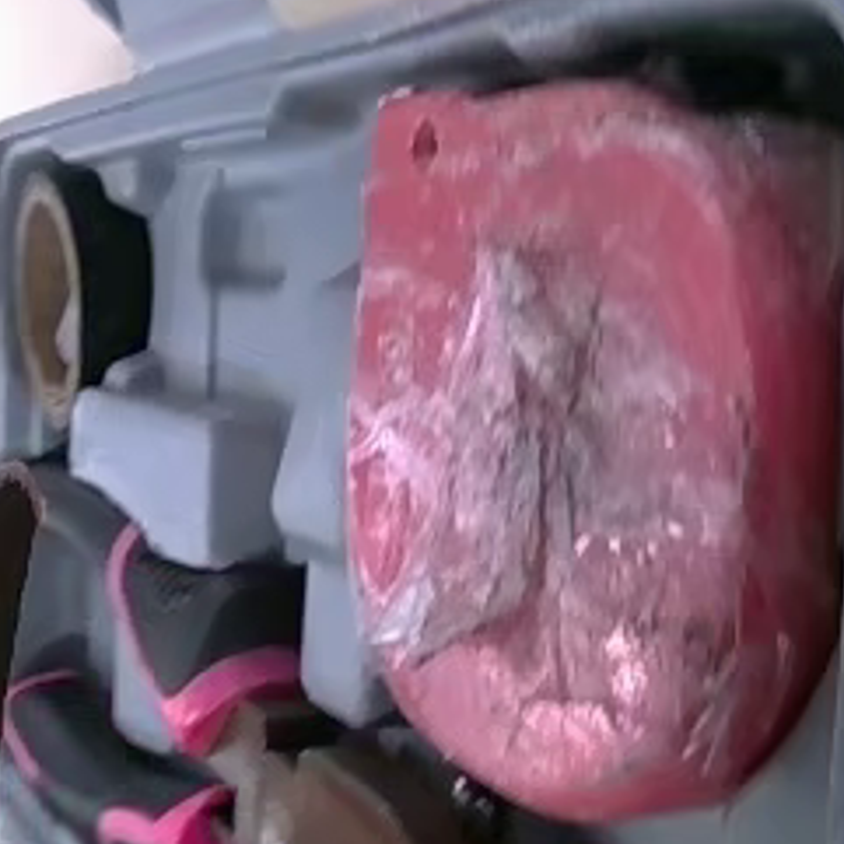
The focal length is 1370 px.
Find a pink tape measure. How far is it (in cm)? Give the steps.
Position in the image: (593, 464)
Opposite edges: (581, 820), (606, 82)
Apparent size = √((606 − 581)² + (820 − 82)²) = 738 px
Physical size ≈ 4.9 cm
Depth = focal length × physical size / apparent size = 1370 × 4.9 / 738 = 9.1 cm
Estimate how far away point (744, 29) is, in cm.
8.4
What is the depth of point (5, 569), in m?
0.097
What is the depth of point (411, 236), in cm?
10.4
